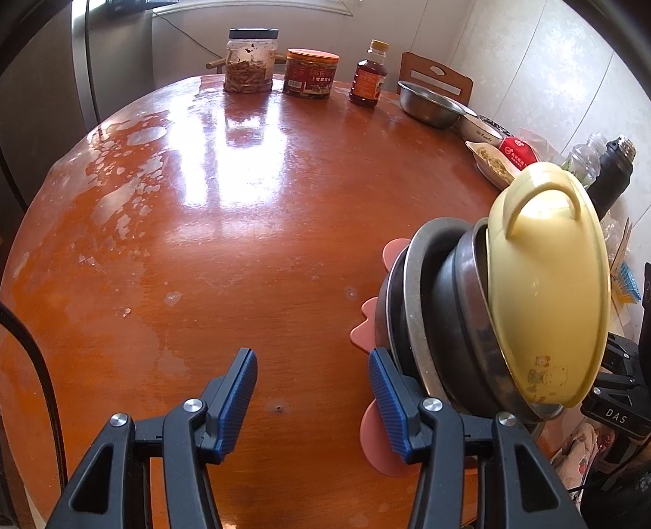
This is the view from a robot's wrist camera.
The nearer to the camera, of the surface at (186,304) and the pink plate at (381,449), is the pink plate at (381,449).
Between the surface at (362,65) and the surface at (144,279), the one that comes first in depth is the surface at (144,279).
Depth comparison of the surface at (292,336) and the surface at (338,147): the farther is the surface at (338,147).
Looking through the camera, the surface at (489,411) is about 76 mm away.
The camera is separated from the surface at (468,173) by 392 mm.
The distance of the pink plate at (381,449) from the surface at (186,304) is about 146 mm.
